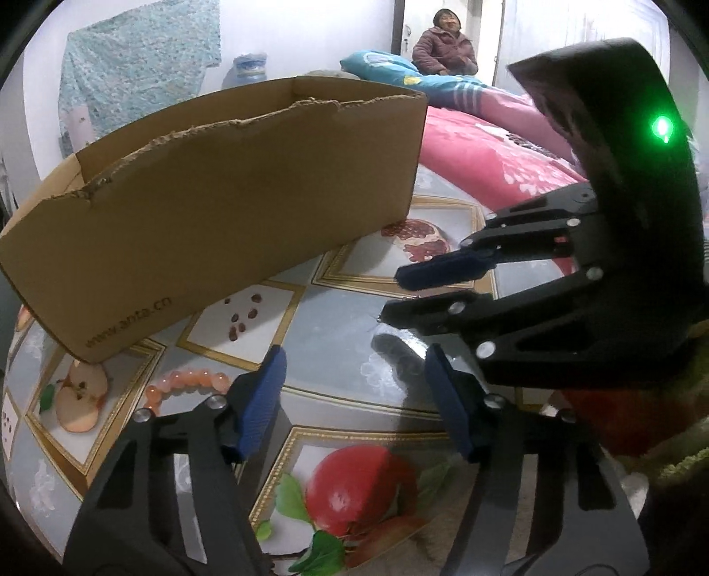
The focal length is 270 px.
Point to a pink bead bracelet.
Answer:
[189,381]

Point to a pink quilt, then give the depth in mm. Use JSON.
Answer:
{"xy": [488, 146], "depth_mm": 334}

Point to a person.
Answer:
[443, 49]

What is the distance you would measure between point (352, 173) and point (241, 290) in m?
0.11

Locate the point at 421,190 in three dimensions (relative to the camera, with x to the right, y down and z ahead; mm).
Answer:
(69, -97, 272)

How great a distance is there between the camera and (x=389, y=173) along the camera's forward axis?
0.19 meters

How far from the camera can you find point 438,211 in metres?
0.25

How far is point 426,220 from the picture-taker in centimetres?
24.2

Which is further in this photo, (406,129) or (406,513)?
(406,129)

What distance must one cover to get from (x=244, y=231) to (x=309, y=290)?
58 millimetres

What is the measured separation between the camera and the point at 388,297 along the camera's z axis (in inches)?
7.05

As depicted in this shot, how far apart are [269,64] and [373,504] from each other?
8.002ft

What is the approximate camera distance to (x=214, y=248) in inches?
5.57

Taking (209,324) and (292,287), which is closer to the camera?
(209,324)

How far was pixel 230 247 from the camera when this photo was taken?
5.85 inches

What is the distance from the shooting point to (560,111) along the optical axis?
72 millimetres

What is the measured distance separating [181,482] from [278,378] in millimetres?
83

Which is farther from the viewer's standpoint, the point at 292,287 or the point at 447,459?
the point at 292,287

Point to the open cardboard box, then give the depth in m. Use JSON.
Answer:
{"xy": [213, 222], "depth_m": 0.130}

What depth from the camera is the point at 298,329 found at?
15.8 centimetres

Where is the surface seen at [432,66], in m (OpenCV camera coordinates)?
(0.523, -1.487, 1.384)
